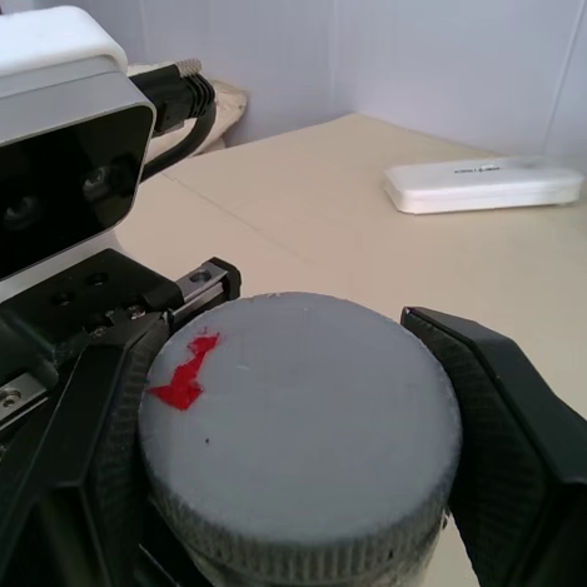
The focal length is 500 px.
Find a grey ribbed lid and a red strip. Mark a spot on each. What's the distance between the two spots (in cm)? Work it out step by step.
Grey ribbed lid: at (299, 427), depth ~ 7.0 cm
Red strip: at (183, 389), depth ~ 7.6 cm
Difference in the image plane ~ 1.8 cm
Depth difference = 7.6 - 7.0 = 0.6 cm
Total distance = sqrt(difference in the image plane**2 + depth difference**2) = sqrt(1.8**2 + 0.6**2) = 1.9 cm
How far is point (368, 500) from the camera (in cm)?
6.2
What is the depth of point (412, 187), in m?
0.529
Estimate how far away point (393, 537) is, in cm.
6.0
